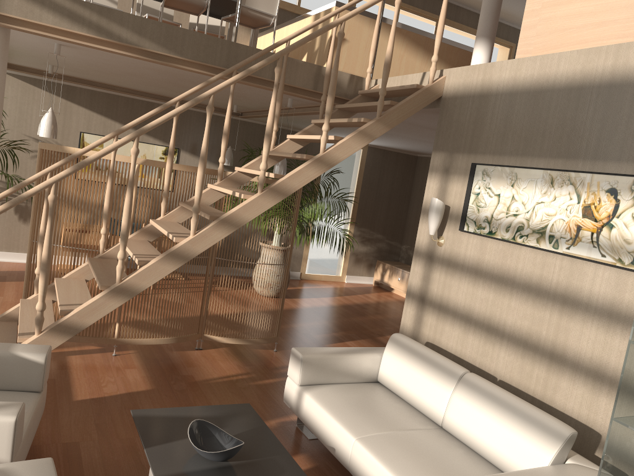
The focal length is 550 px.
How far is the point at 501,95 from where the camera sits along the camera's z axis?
3.73m

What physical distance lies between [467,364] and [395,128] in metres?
3.24

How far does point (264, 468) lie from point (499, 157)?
2451 millimetres

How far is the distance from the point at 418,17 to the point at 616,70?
6917mm

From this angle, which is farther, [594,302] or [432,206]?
[432,206]

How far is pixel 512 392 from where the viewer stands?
3414 millimetres

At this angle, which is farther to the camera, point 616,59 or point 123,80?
point 123,80

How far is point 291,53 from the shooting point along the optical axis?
6889mm

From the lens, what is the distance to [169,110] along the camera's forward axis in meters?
7.74

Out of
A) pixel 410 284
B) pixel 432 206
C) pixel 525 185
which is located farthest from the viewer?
pixel 410 284

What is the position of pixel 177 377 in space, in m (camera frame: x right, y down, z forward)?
(-1.10, 1.09, 4.32)

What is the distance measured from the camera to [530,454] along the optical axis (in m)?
2.68

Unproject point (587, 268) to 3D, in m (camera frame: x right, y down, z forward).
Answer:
(1.50, 0.17, 3.05)

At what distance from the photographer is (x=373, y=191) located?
31.2 ft

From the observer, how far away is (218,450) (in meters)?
2.72

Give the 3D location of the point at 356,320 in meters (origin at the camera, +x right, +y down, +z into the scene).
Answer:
(0.50, 1.05, 7.05)

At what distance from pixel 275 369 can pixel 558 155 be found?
2.90 metres

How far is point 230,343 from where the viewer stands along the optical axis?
533cm

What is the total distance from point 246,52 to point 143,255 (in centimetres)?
197

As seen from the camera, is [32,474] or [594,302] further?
[594,302]

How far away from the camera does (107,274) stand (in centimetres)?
371

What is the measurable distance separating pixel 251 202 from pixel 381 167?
20.0 ft

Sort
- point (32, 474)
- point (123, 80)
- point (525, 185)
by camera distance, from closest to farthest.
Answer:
point (32, 474) → point (525, 185) → point (123, 80)
